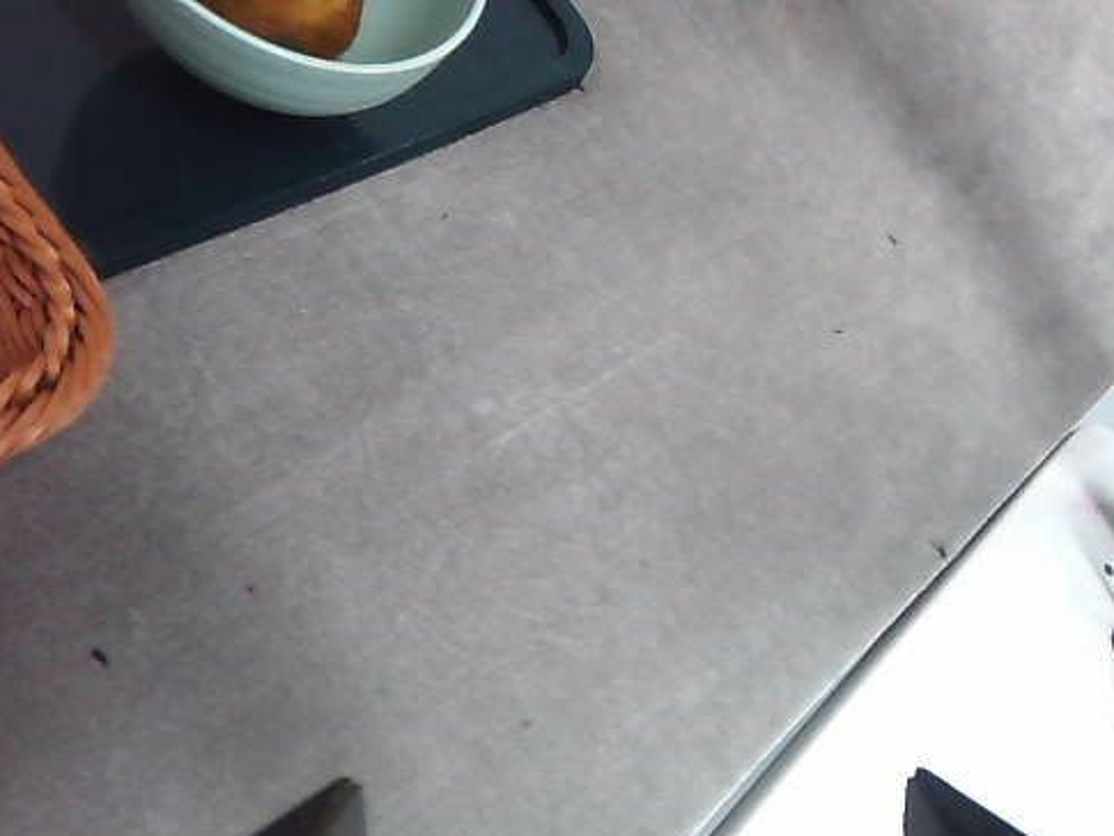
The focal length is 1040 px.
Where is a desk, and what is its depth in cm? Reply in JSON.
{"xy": [577, 460], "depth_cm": 37.6}
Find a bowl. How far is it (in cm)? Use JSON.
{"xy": [347, 79], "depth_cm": 30.4}
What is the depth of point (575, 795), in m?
0.331
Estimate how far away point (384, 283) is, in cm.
36.4
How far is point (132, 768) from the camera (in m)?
0.277
